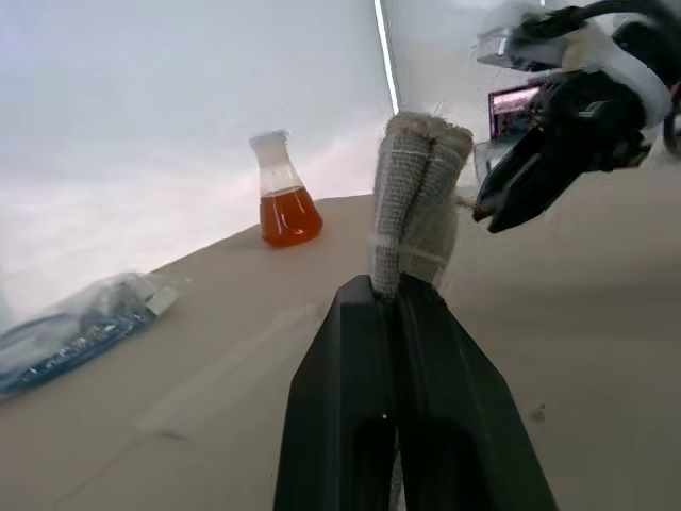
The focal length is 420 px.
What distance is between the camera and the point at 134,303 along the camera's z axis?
508 millimetres

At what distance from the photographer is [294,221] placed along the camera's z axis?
68.1 centimetres

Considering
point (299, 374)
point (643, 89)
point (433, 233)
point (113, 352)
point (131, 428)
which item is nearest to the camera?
point (299, 374)

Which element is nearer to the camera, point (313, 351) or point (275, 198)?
point (313, 351)

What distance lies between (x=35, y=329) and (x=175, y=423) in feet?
0.858

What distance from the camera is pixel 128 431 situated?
30.7cm

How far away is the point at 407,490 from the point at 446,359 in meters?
0.021

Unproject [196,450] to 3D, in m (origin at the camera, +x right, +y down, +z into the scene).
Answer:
(-0.094, 0.123, 0.267)

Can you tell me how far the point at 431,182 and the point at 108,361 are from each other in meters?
0.451

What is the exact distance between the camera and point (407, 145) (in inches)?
3.43

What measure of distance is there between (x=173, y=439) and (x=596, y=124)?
33.0cm

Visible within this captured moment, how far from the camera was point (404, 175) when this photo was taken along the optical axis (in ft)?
0.287

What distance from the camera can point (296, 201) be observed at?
2.212 ft

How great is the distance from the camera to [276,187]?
2.168ft

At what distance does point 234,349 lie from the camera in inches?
15.12

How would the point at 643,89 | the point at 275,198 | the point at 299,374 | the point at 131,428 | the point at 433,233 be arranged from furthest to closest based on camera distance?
the point at 275,198
the point at 131,428
the point at 643,89
the point at 433,233
the point at 299,374

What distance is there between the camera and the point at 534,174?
0.836 ft

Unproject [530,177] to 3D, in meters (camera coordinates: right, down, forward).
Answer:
(0.116, -0.051, 0.257)

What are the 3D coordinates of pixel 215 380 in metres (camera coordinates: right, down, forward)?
(-0.104, 0.099, 0.342)

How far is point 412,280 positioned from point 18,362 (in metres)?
0.499

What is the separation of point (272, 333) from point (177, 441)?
13.3 cm

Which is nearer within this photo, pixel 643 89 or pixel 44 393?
pixel 643 89

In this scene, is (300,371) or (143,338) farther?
(143,338)
